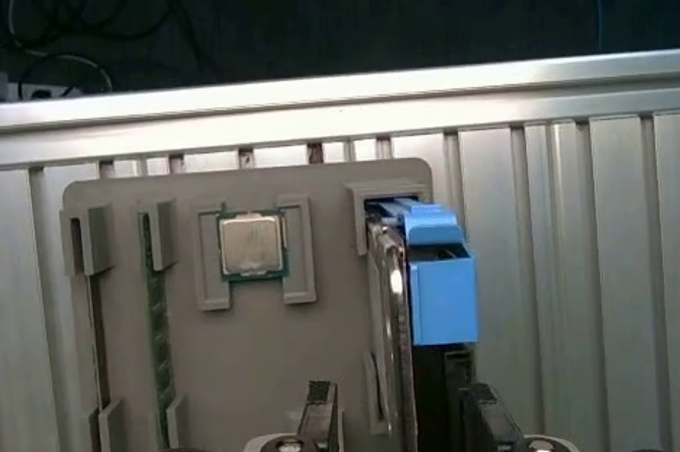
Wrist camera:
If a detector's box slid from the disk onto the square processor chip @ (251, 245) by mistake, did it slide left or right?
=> left
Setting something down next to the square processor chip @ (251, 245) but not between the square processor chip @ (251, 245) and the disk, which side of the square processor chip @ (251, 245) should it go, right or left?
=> left
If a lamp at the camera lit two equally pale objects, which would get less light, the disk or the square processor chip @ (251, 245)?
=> the square processor chip
